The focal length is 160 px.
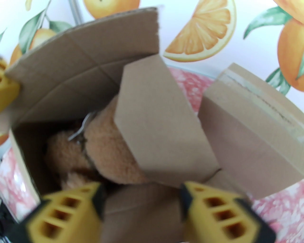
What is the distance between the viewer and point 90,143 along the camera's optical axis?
0.17m

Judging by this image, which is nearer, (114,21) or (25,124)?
(114,21)

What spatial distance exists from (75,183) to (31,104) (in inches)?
3.81

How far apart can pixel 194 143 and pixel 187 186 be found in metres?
0.03

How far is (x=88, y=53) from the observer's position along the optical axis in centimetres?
11.7

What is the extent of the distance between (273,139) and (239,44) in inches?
12.98

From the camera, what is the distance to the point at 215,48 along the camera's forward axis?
16.39 inches

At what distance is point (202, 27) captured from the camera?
15.27 inches

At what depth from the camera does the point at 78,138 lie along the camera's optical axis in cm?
17.9

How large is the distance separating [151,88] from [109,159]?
88mm

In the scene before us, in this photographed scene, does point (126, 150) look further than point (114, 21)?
Yes

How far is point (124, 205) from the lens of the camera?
0.14m

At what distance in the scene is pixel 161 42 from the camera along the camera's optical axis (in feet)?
1.66

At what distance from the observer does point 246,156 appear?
205 millimetres

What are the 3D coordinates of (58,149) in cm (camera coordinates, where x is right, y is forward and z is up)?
(-10.3, 17.1, -4.4)

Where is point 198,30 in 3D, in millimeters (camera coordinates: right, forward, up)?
(169, 402, 252)

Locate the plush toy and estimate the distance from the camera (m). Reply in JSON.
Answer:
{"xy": [111, 152], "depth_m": 0.161}

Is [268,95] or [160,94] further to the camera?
[268,95]
